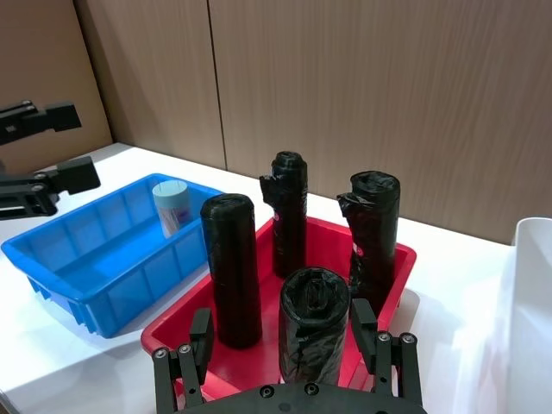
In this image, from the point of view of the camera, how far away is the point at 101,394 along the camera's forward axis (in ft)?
1.04

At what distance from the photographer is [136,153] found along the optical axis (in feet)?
2.77

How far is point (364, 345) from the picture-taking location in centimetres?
14.2

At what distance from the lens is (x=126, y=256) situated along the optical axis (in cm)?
49.0

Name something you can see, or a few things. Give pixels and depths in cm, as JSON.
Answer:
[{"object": "blue box", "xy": [78, 260], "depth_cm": 47.7}, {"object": "short black roll", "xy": [315, 323], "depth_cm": 17.7}]

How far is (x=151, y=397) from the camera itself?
31.6 cm

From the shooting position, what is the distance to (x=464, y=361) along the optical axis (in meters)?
0.34

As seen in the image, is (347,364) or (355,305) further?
(347,364)

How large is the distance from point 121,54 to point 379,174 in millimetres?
688

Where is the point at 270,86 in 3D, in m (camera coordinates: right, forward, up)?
(-0.007, 0.593, 0.211)

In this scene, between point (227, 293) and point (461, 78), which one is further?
point (461, 78)

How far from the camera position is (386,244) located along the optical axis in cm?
33.0

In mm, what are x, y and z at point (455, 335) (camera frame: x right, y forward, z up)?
(196, 364, -139)

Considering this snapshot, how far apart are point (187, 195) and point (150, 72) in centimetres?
39.0

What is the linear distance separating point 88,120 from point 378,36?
71.1 cm

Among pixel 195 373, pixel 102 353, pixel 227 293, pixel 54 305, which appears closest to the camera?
pixel 195 373

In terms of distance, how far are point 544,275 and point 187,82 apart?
25.87 inches

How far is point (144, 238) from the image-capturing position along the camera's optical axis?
0.52 metres
